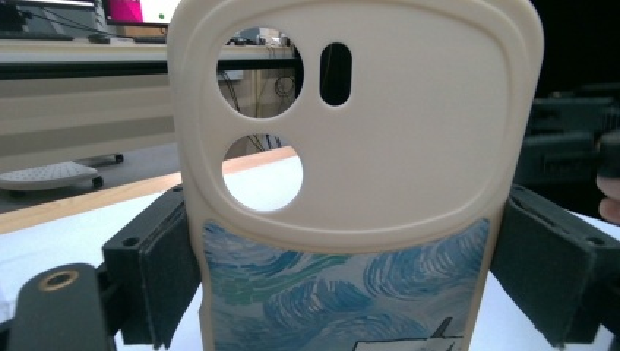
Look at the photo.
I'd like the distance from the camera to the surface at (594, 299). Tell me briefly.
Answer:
The surface at (594, 299) lies at roughly 64 millimeters from the camera.
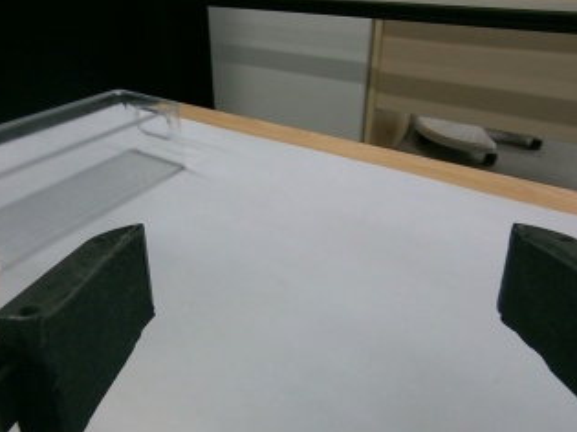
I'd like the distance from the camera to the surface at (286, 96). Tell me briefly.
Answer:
The surface at (286, 96) lies at roughly 1661 millimeters from the camera.
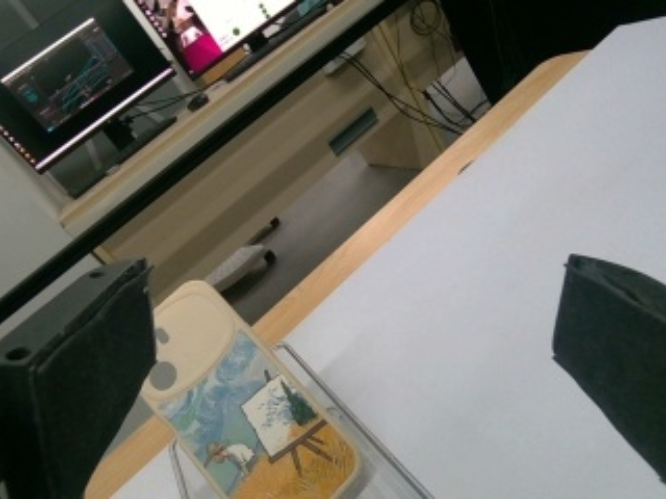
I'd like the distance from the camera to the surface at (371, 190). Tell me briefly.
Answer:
The surface at (371, 190) lies at roughly 2098 millimeters from the camera.
